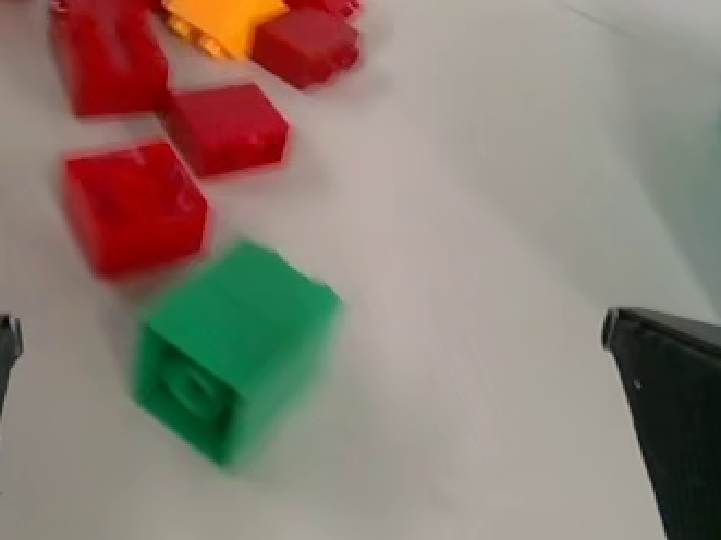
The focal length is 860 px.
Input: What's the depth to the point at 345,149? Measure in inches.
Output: 11.6
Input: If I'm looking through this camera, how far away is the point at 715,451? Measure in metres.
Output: 0.082
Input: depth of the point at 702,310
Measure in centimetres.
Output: 27.7
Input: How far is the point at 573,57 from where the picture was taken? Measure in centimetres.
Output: 37.4
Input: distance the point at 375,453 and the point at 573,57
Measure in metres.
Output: 0.228
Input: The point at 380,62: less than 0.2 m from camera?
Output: no
